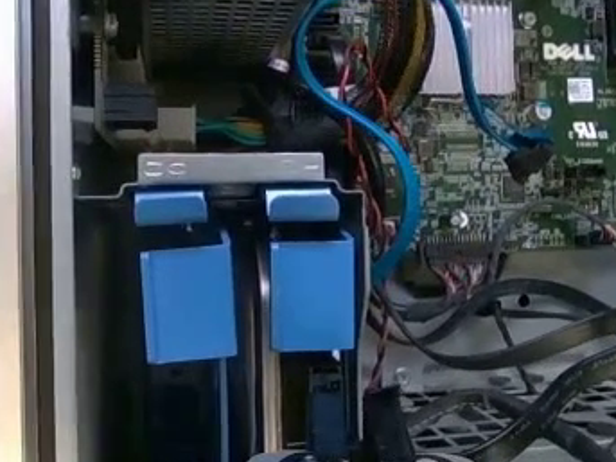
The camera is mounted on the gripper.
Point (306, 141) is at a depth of 0.243m.
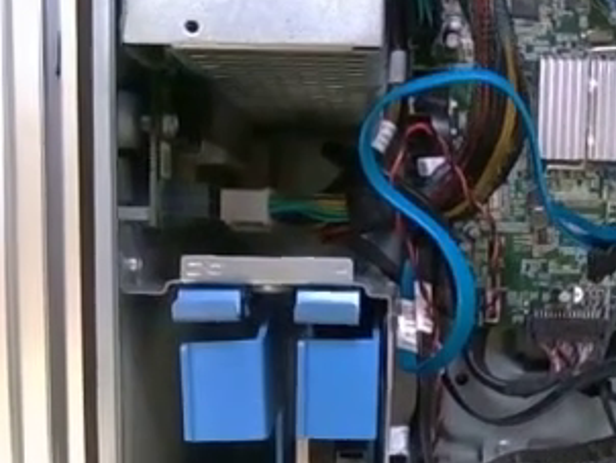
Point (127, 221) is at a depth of 0.214m.
